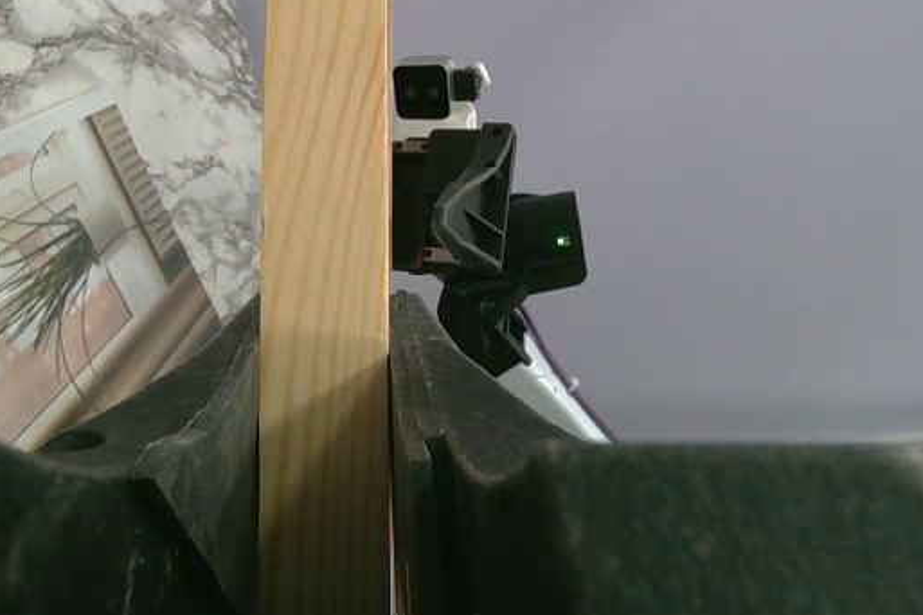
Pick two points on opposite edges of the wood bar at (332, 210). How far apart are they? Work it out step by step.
Actual size ≈ 2.0 cm
Opposite edges: (263, 210), (389, 210)
Size in the image = 389 − 263 = 126 px
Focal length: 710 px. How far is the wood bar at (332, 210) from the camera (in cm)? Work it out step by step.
Depth = focal length × actual size / size in the image = 710 × 2.0 / 126 = 11.3 cm
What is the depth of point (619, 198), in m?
0.869
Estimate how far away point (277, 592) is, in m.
0.103
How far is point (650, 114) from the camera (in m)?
0.842
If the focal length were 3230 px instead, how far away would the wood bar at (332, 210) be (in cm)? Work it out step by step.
Depth = focal length × actual size / size in the image = 3230 × 2.0 / 126 = 51.3 cm
